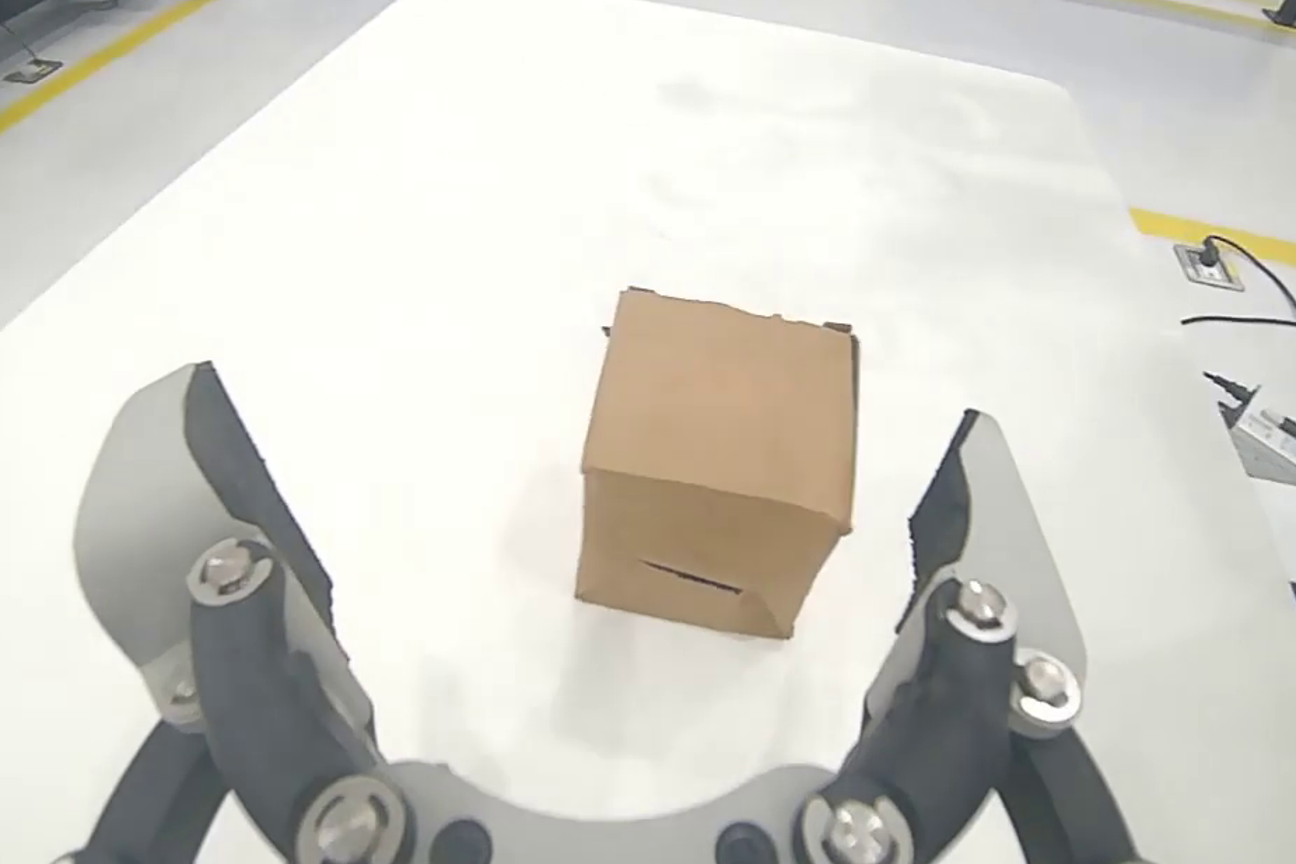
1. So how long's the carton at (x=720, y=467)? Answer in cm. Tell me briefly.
Looks like 10.8 cm.
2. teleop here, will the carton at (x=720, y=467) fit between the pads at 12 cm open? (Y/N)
Y.
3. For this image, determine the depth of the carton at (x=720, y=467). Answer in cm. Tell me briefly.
The depth is 18.5 cm.
